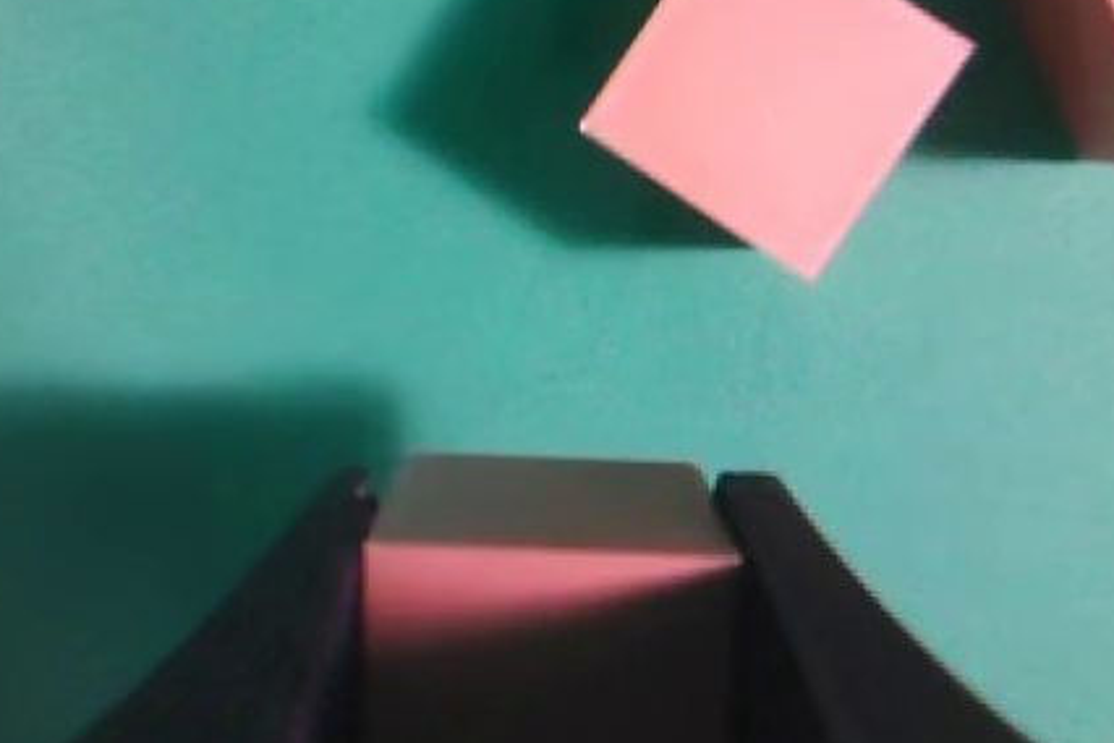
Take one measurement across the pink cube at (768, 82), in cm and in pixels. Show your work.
True span ≈ 3.0 cm
Edge pixels: (656, 7), (893, 165)
Span in pixels = sqrt((893 - 656)^2 + (165 - 7)^2) = 285 px
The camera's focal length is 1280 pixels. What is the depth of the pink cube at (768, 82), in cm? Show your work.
Depth = focal length * true span / span in pixels = 1280 * 3.0 / 285 = 13.5 cm
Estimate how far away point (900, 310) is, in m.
0.168
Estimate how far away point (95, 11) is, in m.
0.166
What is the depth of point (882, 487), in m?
0.169
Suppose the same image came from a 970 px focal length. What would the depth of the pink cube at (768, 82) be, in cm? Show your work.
Depth = focal length * true span / span in pixels = 970 * 3.0 / 285 = 10.2 cm
